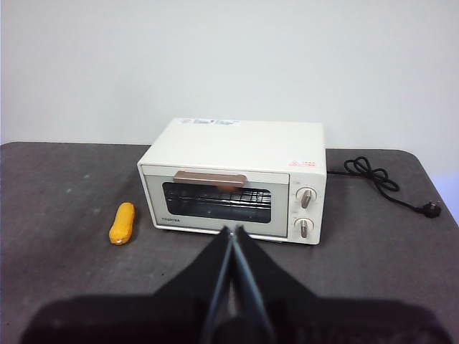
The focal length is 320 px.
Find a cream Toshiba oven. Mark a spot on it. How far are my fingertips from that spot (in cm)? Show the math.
Where the fingertips would meet: at (237, 248), depth ≈ 12.3 cm
Cream Toshiba oven: at (214, 173), depth ≈ 60.1 cm
Forward = object depth - fingertip depth = 60.1 - 12.3 = 47.8 cm
Right of the fingertips ≈ -4.0 cm
Down from the fingertips ≈ -2.4 cm
Total distance = √(forward² + right² + down²) = √(47.8² + (-4.0)² + (-2.4)²) = 48.0 cm
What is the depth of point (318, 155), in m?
0.609
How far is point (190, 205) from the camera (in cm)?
66.7
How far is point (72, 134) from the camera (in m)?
1.115
